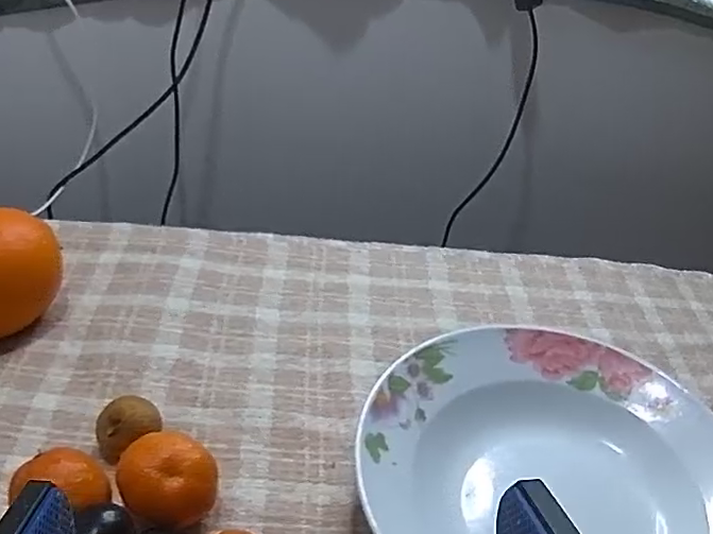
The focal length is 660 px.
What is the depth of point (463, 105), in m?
0.511
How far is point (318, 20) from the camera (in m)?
0.470
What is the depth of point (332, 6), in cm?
46.4
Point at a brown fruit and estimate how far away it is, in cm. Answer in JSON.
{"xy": [129, 415], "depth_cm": 25.6}
